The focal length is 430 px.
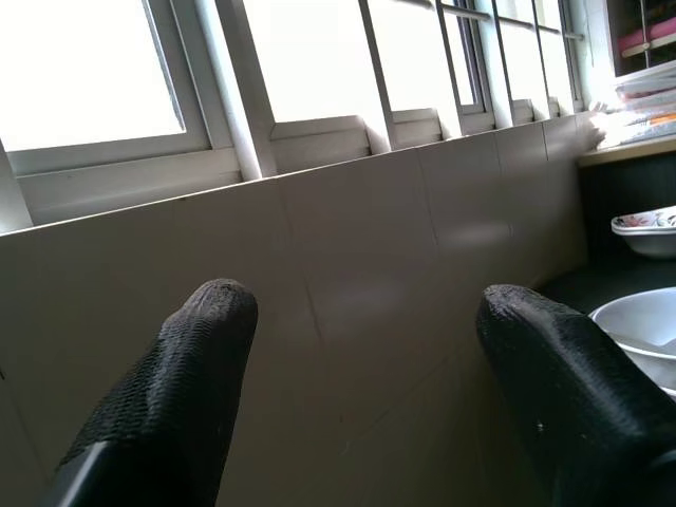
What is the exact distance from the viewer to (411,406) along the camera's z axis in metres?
0.441

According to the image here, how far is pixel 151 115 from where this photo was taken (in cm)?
36.9

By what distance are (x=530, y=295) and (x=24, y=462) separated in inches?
9.94

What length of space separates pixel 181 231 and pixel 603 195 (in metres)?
0.860

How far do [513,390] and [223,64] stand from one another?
378 mm

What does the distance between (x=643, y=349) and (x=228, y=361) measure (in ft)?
1.416

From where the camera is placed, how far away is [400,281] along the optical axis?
0.436 m

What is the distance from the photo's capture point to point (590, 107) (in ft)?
3.069

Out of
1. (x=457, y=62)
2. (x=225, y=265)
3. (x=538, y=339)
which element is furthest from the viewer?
(x=457, y=62)

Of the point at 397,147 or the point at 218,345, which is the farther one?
the point at 397,147

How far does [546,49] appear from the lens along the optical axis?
1028mm

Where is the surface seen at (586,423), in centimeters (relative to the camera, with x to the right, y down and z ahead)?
(3.6, 2.4, 6.2)

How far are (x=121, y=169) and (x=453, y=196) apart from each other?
0.355 meters

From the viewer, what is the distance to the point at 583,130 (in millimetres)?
905

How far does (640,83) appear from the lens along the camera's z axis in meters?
0.857

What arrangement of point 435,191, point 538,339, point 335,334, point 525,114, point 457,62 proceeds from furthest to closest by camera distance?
point 525,114, point 457,62, point 435,191, point 335,334, point 538,339

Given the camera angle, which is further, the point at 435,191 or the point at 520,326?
the point at 435,191

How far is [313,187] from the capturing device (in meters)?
0.356

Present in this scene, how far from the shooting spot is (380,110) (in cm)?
51.5

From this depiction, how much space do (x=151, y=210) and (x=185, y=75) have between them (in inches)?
7.17

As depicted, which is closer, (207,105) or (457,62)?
(207,105)

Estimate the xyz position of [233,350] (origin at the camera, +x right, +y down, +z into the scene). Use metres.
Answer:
(-0.020, 0.018, 0.082)

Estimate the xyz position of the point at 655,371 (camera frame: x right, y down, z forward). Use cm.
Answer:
(24.4, 8.9, 32.9)
